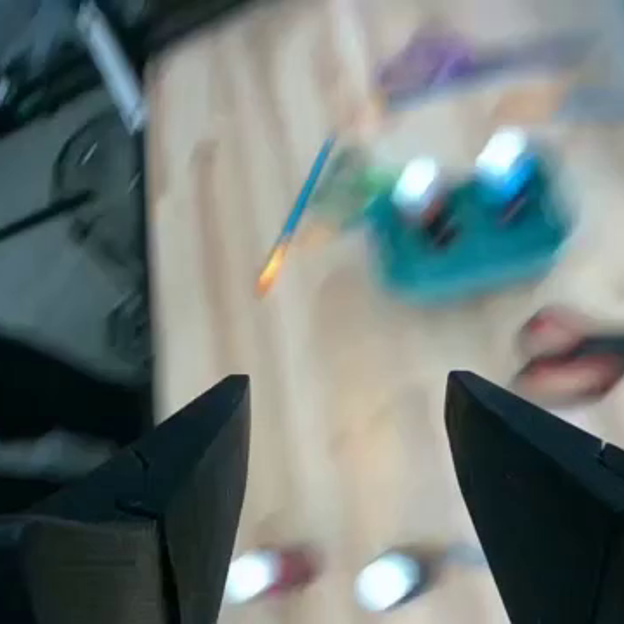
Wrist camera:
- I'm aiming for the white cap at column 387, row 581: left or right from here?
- Right, as far as I can tell.
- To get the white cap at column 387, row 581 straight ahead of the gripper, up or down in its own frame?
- Move down.
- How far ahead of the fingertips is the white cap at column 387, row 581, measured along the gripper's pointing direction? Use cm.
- Roughly 17.1 cm ahead of the tips.
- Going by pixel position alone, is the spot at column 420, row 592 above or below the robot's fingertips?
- The spot at column 420, row 592 appears below the robot's fingertips in the photo.
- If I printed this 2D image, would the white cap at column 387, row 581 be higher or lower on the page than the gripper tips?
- The white cap at column 387, row 581 is lower in the 2D image.
